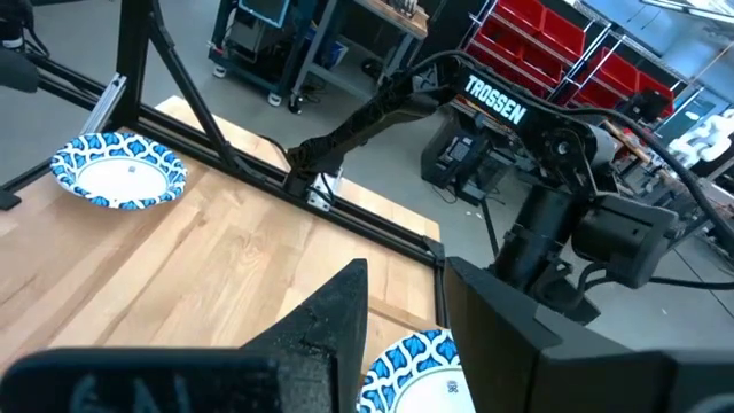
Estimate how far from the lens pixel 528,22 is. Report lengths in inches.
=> Approx. 154 in
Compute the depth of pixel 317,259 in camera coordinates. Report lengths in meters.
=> Approx. 0.71 m
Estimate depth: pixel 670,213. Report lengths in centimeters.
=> Approx. 32 cm
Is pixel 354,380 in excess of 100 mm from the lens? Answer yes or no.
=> No
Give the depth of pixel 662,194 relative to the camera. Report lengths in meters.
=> Approx. 3.11 m
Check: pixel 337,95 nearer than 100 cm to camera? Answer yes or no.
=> No
